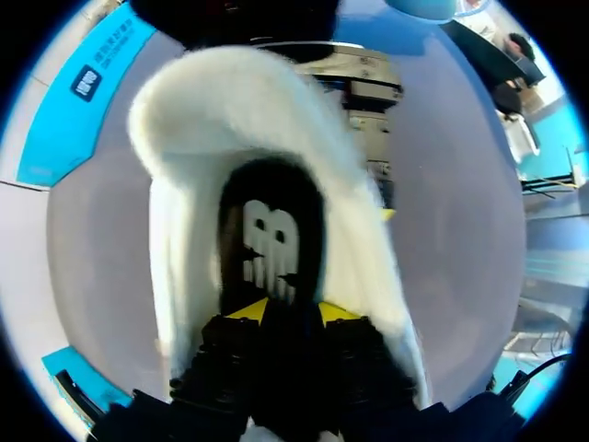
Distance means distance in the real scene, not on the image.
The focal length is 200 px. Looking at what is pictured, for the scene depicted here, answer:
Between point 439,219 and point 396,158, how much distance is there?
2.60 inches

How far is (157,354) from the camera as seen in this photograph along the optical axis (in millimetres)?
140

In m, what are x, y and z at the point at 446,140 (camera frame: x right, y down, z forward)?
(0.158, -0.087, 0.139)

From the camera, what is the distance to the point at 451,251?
134 millimetres

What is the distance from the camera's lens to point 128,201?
14.7 cm

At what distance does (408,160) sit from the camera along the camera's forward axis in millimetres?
139

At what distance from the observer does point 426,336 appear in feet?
0.427

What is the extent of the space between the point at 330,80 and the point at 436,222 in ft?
0.469

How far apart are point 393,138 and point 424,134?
0.132 ft

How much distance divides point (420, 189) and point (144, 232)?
0.252 m

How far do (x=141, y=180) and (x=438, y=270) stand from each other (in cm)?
29.4

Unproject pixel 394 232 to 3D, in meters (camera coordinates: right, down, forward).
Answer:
(0.079, 0.006, 0.137)

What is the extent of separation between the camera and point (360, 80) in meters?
0.060

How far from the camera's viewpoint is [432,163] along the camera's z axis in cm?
13.8

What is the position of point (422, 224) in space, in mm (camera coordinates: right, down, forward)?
(108, -1, 136)

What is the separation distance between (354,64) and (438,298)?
0.187m

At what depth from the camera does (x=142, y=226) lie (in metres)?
0.145

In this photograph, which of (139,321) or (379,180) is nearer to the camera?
(379,180)

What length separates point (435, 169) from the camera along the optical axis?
13.8 cm

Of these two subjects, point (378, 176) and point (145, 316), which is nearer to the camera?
point (378, 176)

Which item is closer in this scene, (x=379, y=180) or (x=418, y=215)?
(x=379, y=180)
